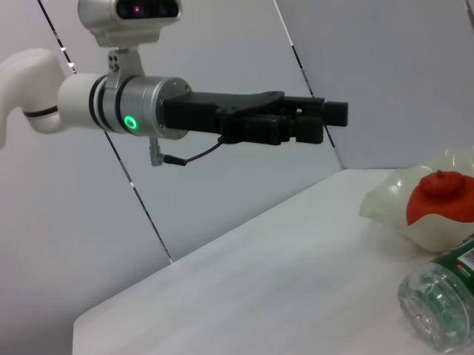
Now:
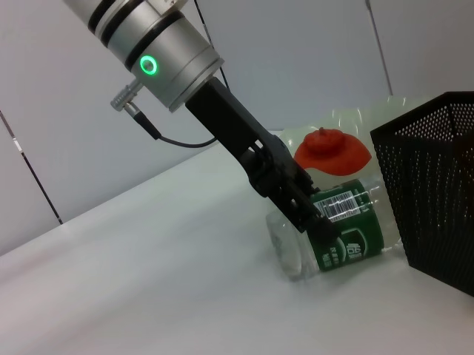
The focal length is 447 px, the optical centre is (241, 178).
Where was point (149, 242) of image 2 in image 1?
[259, 285]
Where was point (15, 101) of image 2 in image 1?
[134, 150]
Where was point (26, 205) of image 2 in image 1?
[141, 245]
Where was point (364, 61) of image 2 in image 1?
out of view
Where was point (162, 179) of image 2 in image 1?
[264, 219]
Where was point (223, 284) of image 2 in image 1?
[342, 334]
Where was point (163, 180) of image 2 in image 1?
[265, 220]
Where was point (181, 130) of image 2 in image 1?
[280, 170]
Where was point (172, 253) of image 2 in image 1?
[284, 297]
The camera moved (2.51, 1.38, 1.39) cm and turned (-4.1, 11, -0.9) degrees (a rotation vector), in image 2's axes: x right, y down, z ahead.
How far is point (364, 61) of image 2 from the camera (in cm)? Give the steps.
Same point in image 1: out of view, so can't triangulate
Estimated depth ≈ 60.8 cm
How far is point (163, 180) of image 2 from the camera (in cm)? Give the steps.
Same point in image 1: (265, 220)
Lens distortion: small
With the camera's turn undone = (265, 220) rotated by (4.1, -11, 0.9) degrees = (178, 188)
Disparity in x = 178 - 163 = 15 px
Pixels from centre = 178 - 241 = -63 px
Depth = (focal length × move right - pixels from centre × move ahead) / disparity = (447 × 2.51 - (-63) × 1.39) / 15 = (1121.97 - (-87.57)) / 15 = 1209.54 / 15 = 80.6 cm
